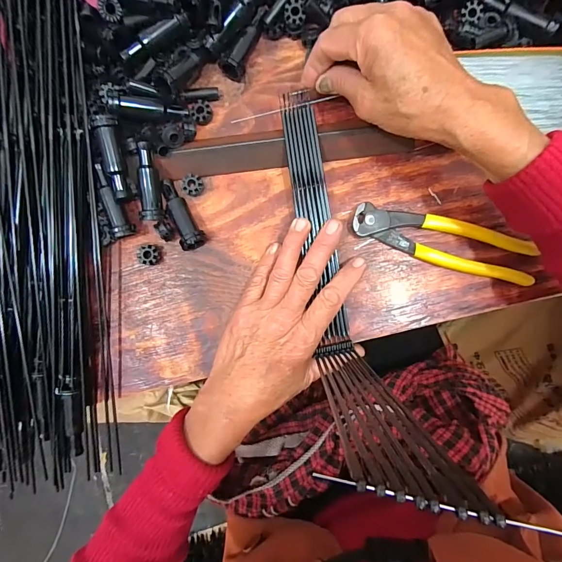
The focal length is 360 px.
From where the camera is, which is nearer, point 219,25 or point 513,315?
point 219,25

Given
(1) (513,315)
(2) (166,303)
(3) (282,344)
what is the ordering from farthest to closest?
(1) (513,315)
(2) (166,303)
(3) (282,344)

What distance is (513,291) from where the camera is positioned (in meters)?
0.322

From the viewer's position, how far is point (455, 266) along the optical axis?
31.6cm

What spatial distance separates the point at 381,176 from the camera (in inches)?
12.87

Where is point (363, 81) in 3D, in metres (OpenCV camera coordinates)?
(0.061, -0.148, 0.263)

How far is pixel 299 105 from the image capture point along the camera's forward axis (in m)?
0.308

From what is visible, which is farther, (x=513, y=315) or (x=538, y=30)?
(x=513, y=315)

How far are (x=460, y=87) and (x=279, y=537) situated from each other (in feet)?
1.588

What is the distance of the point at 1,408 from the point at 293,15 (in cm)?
41.1

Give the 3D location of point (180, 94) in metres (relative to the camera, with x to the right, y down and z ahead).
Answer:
(-0.089, -0.166, 0.317)

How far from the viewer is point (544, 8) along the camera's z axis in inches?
12.45

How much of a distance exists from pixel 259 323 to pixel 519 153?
219mm

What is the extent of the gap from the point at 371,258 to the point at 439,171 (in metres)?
0.101

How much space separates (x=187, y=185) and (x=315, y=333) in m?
0.174

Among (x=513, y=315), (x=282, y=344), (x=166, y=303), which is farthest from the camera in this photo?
(x=513, y=315)

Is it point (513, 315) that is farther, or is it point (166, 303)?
point (513, 315)

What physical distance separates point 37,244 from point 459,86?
0.347m

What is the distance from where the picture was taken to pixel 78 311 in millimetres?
311

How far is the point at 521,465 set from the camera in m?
1.018

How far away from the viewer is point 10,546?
3.763 feet

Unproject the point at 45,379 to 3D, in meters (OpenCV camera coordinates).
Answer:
(-0.208, 0.087, 0.314)

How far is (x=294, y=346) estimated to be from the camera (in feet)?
0.961
